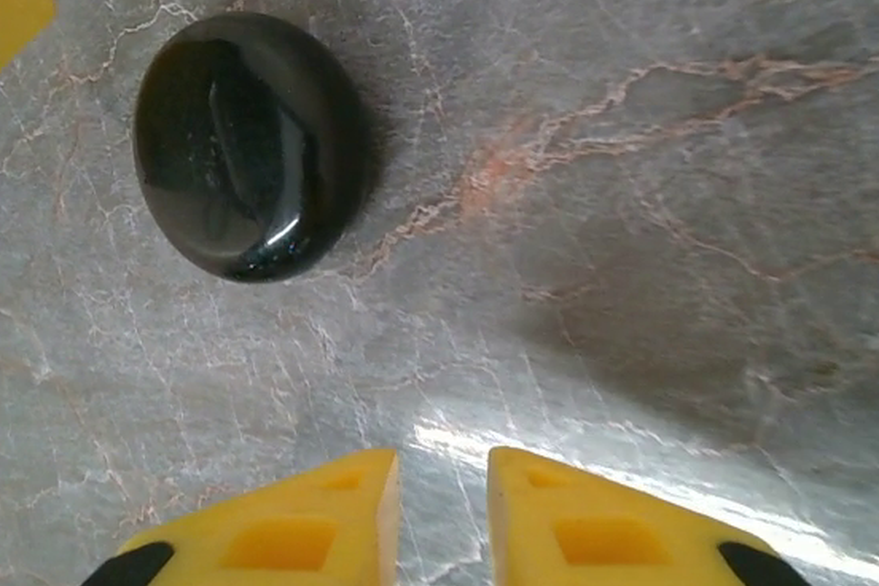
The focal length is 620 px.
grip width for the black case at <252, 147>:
5 cm
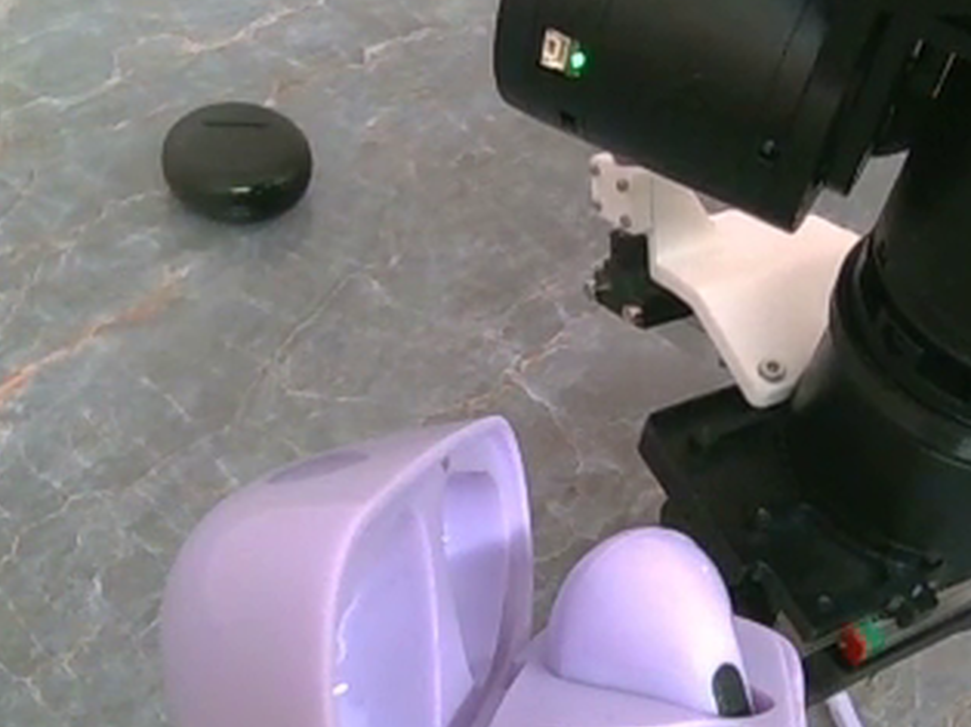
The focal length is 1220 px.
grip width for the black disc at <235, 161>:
5 cm
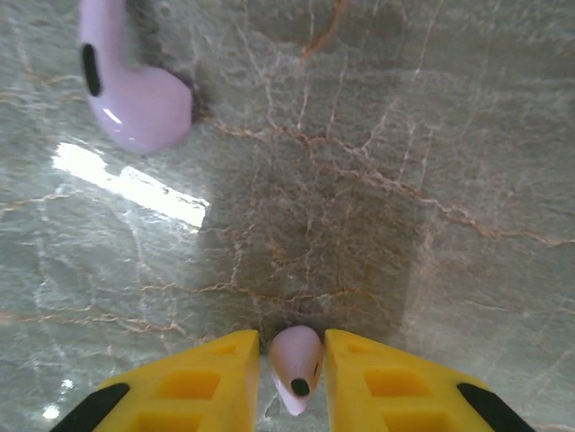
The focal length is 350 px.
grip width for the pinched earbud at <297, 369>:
1 cm
